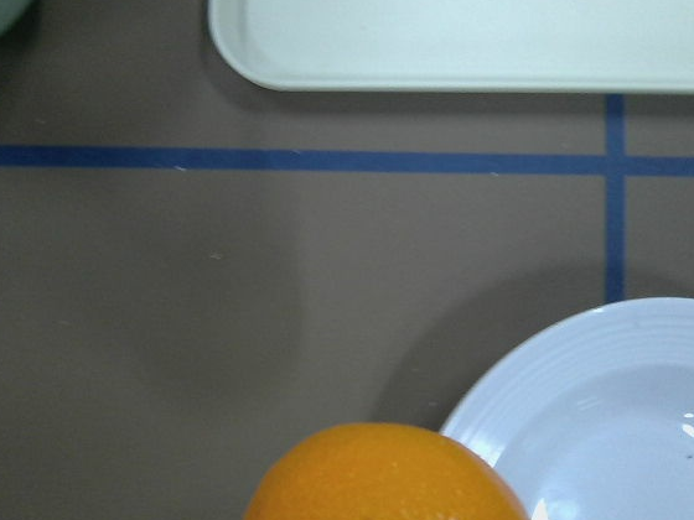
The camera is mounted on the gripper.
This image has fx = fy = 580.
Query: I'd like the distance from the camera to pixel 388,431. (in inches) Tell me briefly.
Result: Somewhere near 6.0 inches.
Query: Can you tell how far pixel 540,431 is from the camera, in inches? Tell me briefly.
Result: It's roughly 9.3 inches from the lens.
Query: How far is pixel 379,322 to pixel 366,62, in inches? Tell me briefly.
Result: It comes to 4.4 inches.
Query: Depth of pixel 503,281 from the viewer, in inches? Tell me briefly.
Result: It's roughly 9.9 inches from the lens.
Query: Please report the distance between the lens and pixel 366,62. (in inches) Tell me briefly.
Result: It's roughly 9.8 inches from the lens.
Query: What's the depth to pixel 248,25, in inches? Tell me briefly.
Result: It's about 9.7 inches away.
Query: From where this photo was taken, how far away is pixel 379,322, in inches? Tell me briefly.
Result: Around 9.8 inches.
